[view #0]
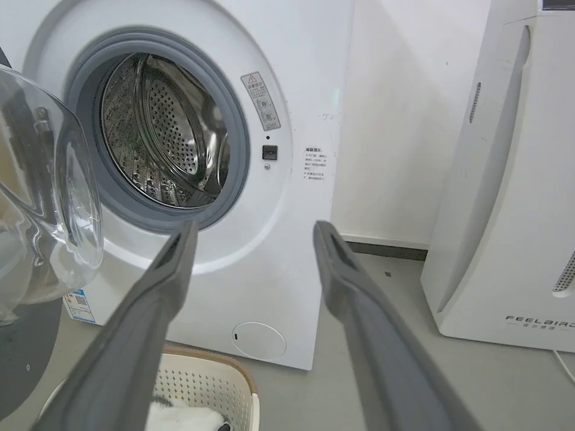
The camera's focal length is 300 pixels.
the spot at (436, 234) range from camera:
81.1 cm
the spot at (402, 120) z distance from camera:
84.7 cm
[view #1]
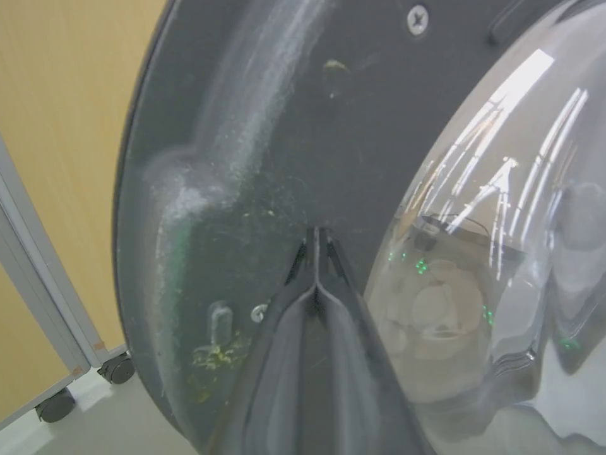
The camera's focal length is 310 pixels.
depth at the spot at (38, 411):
65.3 cm
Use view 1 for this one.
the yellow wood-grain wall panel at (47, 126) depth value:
50.2 cm
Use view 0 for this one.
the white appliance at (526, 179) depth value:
53.6 cm
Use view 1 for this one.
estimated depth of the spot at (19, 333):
57.1 cm
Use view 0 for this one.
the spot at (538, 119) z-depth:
49.6 cm
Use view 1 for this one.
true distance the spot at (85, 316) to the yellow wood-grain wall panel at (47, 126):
37.3 cm
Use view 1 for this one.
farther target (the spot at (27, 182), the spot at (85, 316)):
the spot at (85, 316)
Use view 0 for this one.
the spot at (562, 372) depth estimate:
67.5 cm
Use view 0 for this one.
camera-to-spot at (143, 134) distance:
81.1 cm
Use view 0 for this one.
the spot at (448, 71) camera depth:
78.4 cm
